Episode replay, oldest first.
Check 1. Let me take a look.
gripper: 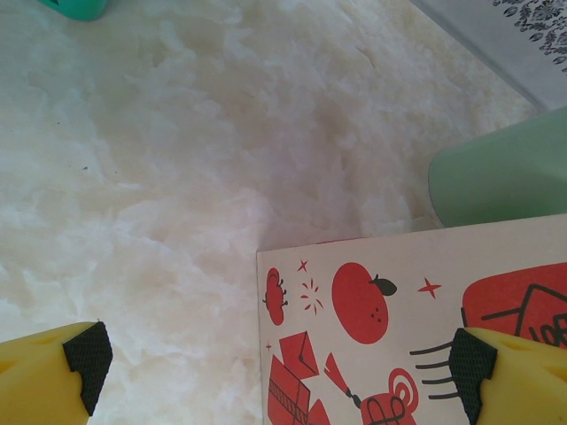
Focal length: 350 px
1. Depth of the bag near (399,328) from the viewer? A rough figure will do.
The bag near (399,328) appears at a camera distance of 144 mm.
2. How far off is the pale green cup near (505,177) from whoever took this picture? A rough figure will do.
Seen from the camera, the pale green cup near (505,177) lies at a depth of 304 mm.
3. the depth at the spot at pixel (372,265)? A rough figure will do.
Along the camera's viewing axis, the spot at pixel (372,265) is 158 mm out.
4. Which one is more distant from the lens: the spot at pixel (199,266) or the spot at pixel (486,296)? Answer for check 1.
Of the spot at pixel (199,266) and the spot at pixel (486,296), the one farther from the camera is the spot at pixel (199,266).
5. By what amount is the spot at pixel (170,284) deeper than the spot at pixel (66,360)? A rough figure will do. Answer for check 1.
Depth-wise, the spot at pixel (170,284) exceeds the spot at pixel (66,360) by 156 mm.
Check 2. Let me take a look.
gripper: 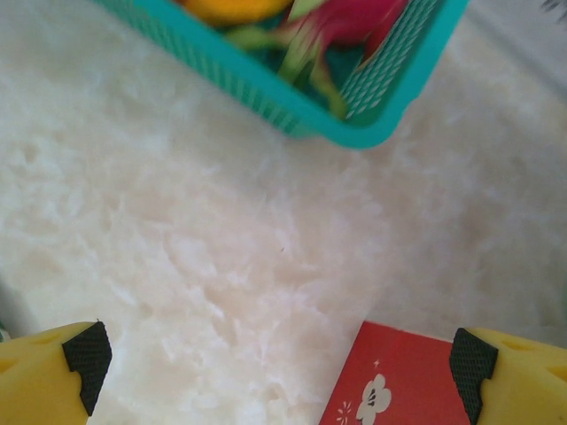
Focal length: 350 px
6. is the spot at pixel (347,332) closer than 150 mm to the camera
No.
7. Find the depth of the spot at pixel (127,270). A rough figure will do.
From where the picture was taken, the spot at pixel (127,270) is about 266 mm away.
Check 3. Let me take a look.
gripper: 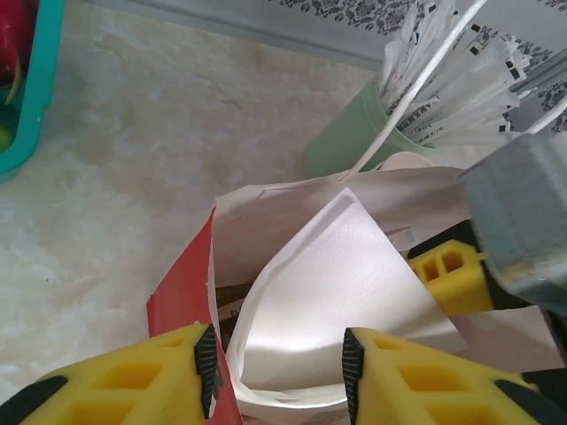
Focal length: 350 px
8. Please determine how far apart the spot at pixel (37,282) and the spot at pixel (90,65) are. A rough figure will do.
The distance from the spot at pixel (37,282) to the spot at pixel (90,65) is 248 mm.
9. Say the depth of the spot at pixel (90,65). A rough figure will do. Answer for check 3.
The spot at pixel (90,65) has a depth from the camera of 395 mm.
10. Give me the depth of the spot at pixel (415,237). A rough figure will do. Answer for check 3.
The spot at pixel (415,237) is at a depth of 251 mm.
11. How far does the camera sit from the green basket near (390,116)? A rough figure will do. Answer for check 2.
From the lens, the green basket near (390,116) is about 224 mm away.
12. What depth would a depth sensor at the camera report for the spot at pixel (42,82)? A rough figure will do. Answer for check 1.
Measured from the camera, the spot at pixel (42,82) is 217 mm away.
